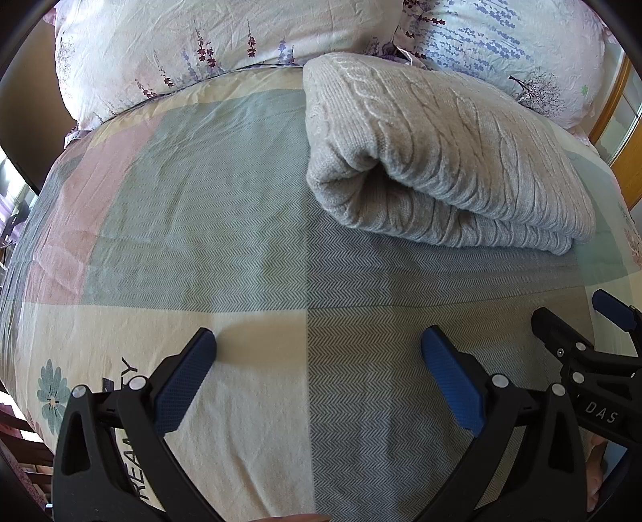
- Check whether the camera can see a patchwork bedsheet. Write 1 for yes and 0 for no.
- 1
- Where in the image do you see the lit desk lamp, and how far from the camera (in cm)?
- This image doesn't seem to have a lit desk lamp in it.
